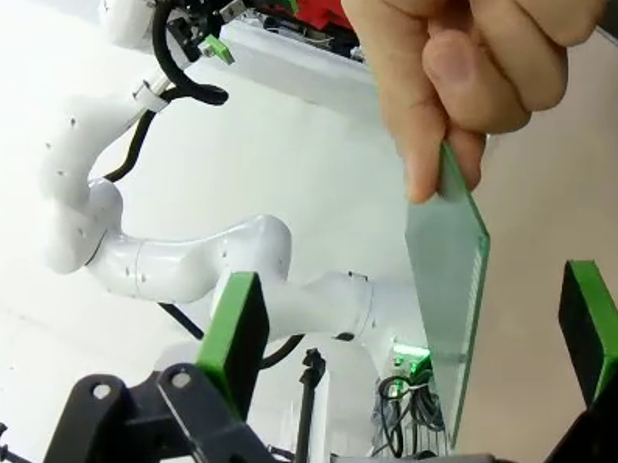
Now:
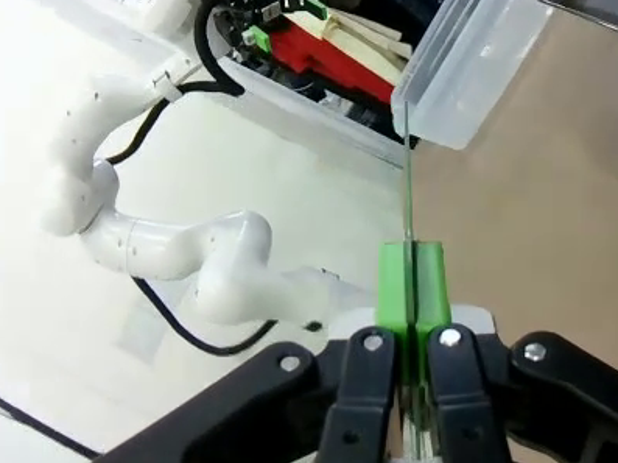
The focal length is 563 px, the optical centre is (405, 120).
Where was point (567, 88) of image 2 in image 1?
[604, 80]
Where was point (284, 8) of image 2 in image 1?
[248, 0]
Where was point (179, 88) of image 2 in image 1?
[163, 96]
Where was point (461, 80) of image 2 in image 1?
hidden
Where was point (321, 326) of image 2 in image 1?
[353, 336]
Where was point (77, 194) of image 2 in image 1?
[73, 227]
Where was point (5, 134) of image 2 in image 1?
[27, 138]
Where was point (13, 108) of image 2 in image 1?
[30, 111]
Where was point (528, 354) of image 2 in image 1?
on the gripper
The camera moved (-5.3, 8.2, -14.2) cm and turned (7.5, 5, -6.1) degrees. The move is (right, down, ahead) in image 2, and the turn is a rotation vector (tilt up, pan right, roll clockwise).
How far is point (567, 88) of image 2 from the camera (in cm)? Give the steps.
Same point in image 1: (604, 80)
Lens distortion: too large to triangulate
Depth ≈ 62.6 cm
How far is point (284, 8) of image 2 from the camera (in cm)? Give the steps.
Same point in image 1: (248, 0)
Lens distortion: too large to triangulate
Depth ≈ 76.3 cm
